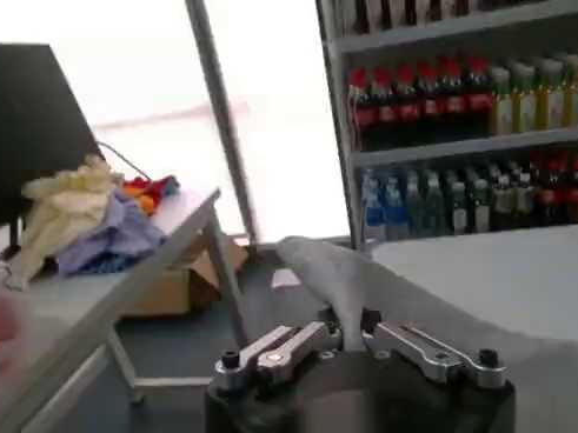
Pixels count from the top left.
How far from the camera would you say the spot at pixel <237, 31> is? about 72.4 in
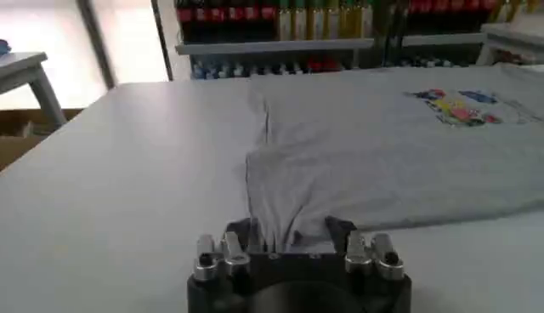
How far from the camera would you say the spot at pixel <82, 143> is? about 14.2 in
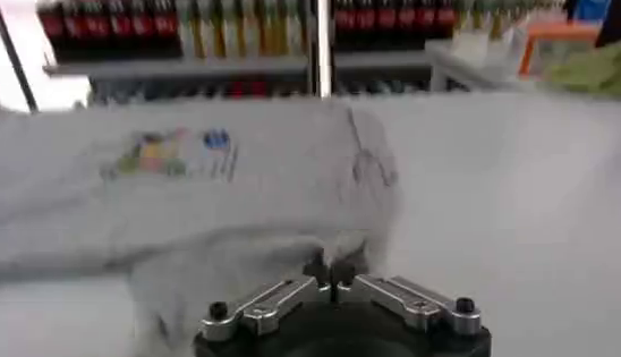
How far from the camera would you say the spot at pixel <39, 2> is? about 48.1 in
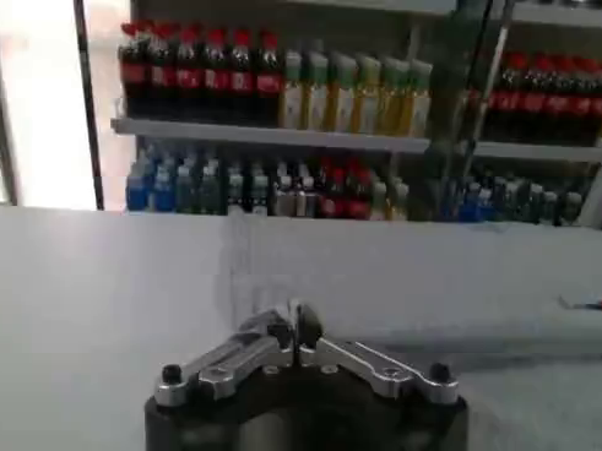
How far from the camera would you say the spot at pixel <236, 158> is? about 52.8 in
